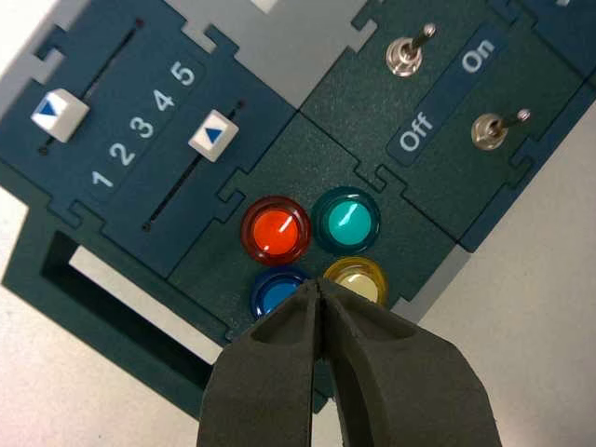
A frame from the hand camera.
[request] How far does the camera sit from point (425, 243), in centimeters? A rough figure will do.
[reply] 20
[request] How far does the camera sit from point (577, 304), in centimeters? A rough figure will do.
[reply] 30
[request] How far does the camera sit from the white slider caps at pixel (212, 135), in centimeters? A rough figure will do.
[reply] 17
[request] How far does the camera sit from point (238, 354), in centimeters? A rough figure will do.
[reply] 8
[request] How far does the camera sit from point (201, 319), in centimeters? A rough figure will do.
[reply] 19
